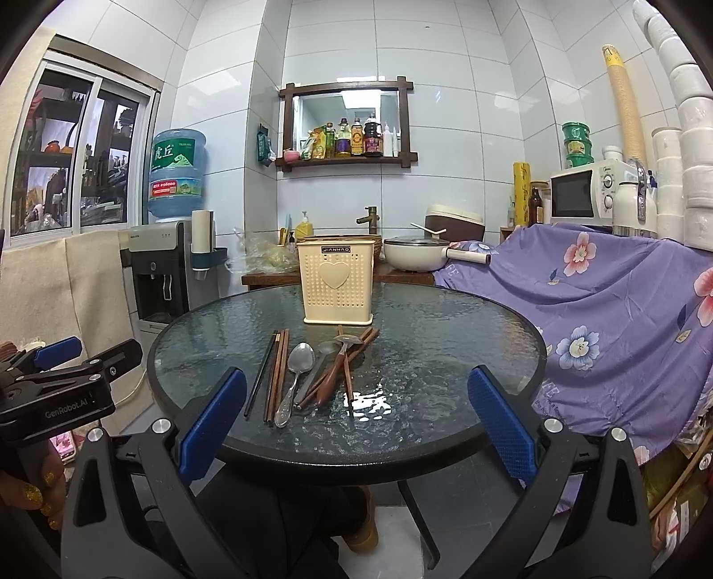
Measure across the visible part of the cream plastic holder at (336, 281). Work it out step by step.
Real size ≈ 13.3 cm
Opposite edges: (301, 283), (372, 283)
Apparent size = 372 - 301 = 71 px
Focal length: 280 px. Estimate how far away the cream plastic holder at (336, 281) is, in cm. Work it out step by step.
Depth = focal length * real size / apparent size = 280 * 13.3 / 71 = 52.5 cm
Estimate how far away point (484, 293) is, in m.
0.92
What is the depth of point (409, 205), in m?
1.43
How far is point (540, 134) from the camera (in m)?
1.06
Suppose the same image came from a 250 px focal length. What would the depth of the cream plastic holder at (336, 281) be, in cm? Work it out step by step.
Depth = focal length * real size / apparent size = 250 * 13.3 / 71 = 46.8 cm
